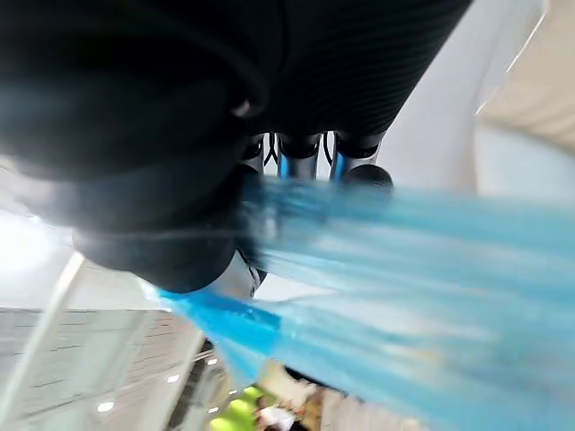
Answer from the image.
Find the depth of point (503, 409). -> That's 6.2 cm.
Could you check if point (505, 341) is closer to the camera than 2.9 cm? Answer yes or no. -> No
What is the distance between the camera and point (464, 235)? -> Point (464, 235) sits about 7.0 cm away.
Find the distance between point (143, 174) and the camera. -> Roughly 5.1 cm.
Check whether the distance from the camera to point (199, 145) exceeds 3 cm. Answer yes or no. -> Yes
